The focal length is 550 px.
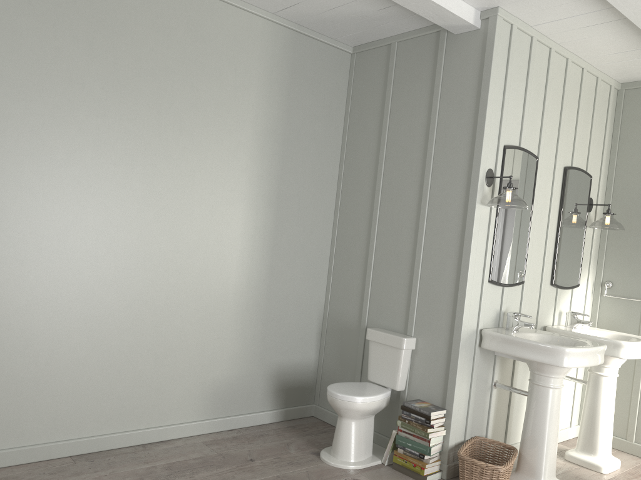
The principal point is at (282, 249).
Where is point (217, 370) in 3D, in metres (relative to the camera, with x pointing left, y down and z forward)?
(0.42, 0.80, 3.61)

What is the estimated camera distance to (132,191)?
10.3ft

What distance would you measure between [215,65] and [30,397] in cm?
218

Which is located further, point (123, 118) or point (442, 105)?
point (442, 105)

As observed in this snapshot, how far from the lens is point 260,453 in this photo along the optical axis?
3368mm

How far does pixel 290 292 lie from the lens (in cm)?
395

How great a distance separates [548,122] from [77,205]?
9.89 ft

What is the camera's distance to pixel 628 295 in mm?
4159

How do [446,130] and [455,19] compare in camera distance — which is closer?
[455,19]

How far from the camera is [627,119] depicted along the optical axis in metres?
4.25

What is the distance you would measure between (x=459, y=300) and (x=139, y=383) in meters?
1.95

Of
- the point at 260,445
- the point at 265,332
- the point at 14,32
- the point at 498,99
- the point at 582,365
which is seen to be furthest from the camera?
the point at 265,332

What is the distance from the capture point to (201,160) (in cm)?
341

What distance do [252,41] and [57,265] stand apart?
6.09 ft

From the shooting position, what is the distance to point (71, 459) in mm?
3019

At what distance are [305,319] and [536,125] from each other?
2039 millimetres

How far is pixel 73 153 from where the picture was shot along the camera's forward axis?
2933 mm

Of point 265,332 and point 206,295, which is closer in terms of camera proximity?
point 206,295

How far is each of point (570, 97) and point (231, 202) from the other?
246 cm

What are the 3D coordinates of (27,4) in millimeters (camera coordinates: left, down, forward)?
(1256, -1210, 2733)

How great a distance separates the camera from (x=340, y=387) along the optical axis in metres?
3.44

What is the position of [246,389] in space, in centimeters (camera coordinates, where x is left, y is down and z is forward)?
(24, 96, 377)

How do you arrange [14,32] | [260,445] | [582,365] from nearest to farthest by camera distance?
[14,32]
[582,365]
[260,445]
